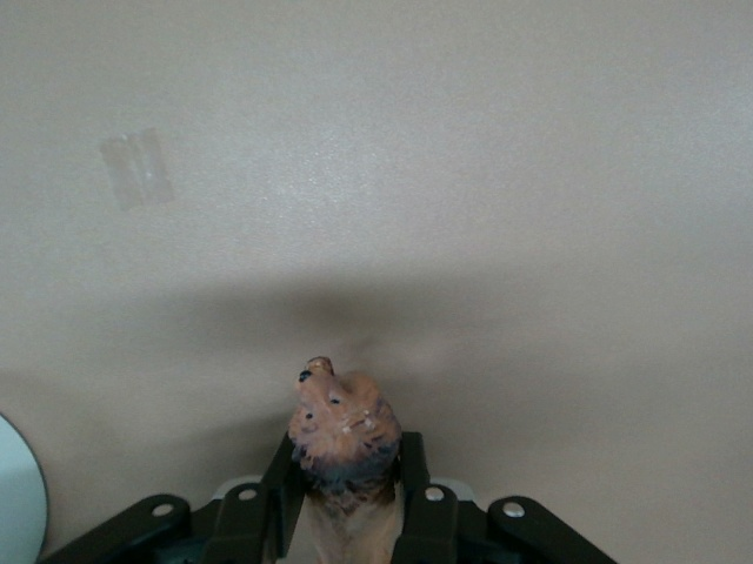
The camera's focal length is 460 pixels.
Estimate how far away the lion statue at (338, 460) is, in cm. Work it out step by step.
Actual span ≈ 3.0 cm
Edge pixels: (295, 462), (395, 459)
Span in the image = √((395 − 295)² + (462 − 459)²) = 100 px
Depth = focal length × actual span / span in the image = 460 × 3.0 / 100 = 13.8 cm
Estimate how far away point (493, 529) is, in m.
0.11
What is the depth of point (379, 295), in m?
0.20
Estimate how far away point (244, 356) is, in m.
0.19
